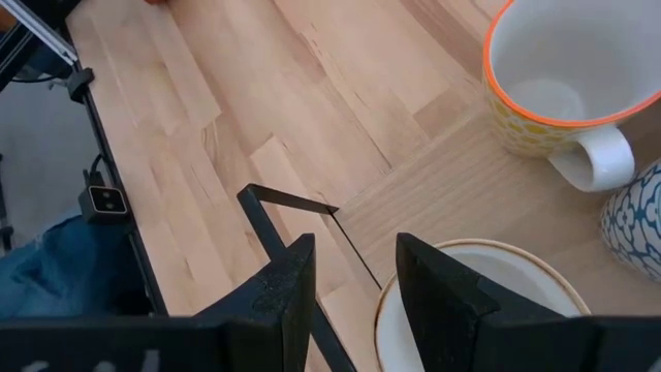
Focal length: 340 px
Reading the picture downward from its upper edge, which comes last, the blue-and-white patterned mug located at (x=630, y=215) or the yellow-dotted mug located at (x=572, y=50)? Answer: The blue-and-white patterned mug.
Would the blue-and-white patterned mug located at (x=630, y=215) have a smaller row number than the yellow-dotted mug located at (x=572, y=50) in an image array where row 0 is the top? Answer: No.
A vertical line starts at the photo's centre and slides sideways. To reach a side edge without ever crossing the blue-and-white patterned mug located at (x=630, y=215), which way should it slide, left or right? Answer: Left.
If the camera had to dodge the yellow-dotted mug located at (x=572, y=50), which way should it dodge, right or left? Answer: Left.
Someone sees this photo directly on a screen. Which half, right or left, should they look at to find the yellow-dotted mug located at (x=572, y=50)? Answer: Right.
